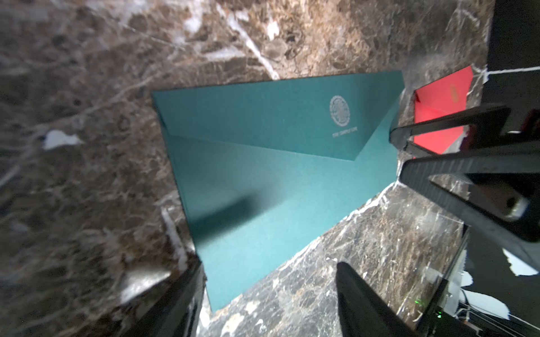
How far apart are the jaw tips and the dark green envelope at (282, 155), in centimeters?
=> 6.0 centimetres
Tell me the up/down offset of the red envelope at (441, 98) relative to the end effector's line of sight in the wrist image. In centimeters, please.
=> 4.6 centimetres up
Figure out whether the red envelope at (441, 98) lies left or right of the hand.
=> Right
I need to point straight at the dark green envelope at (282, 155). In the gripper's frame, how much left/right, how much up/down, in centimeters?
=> 1.0 centimetres right; 4.0 centimetres up
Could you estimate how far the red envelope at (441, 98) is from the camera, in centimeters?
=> 25.4 centimetres
